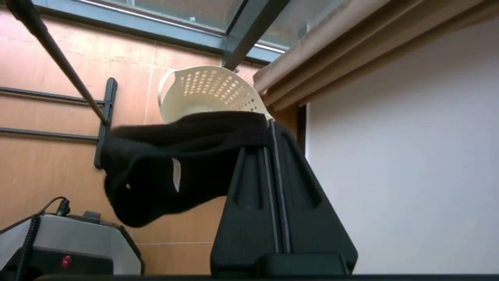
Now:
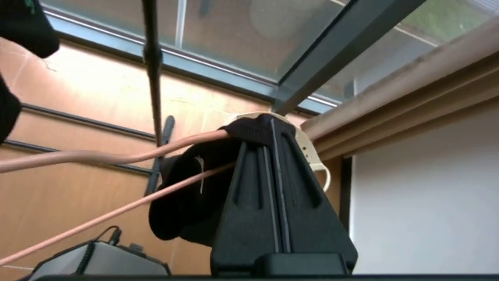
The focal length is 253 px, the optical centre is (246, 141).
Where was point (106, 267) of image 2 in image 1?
[57, 237]
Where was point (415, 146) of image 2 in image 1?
[360, 88]
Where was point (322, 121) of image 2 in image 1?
[271, 70]
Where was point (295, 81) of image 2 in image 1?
[240, 29]
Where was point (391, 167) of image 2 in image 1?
[339, 111]
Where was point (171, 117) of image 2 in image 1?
[113, 79]
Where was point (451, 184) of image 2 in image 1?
[389, 122]
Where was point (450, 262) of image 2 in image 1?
[385, 192]
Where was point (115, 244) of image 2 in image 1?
[64, 215]
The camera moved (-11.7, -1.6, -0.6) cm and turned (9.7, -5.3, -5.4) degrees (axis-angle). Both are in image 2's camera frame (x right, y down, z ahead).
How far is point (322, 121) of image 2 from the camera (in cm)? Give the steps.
In image 1: (271, 70)
Lens distortion: small
Without the rotation = (271, 70) rotated by (-9.7, 5.3, 5.4) degrees = (298, 117)
Shift in x = 298 - 322 = -24 px
Pixels from centre = 298 - 246 = 52 px
Depth = (focal length * move right - pixels from centre * move ahead) / shift = (253 * (-11.7) - 52 * (-0.6)) / (-24) = (-2960.1 - (-31.2)) / (-24) = -2928.9 / (-24) = 122.0 cm
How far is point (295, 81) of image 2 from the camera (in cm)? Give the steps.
In image 1: (240, 29)
Lens distortion: small
Without the rotation = (240, 29) rotated by (-9.7, 5.3, 5.4) degrees = (271, 78)
Shift in x = 271 - 295 = -24 px
Pixels from centre = 271 - 246 = 25 px
Depth = (focal length * move right - pixels from centre * move ahead) / shift = (253 * (-11.7) - 25 * (-0.6)) / (-24) = (-2960.1 - (-15)) / (-24) = -2945.1 / (-24) = 122.7 cm
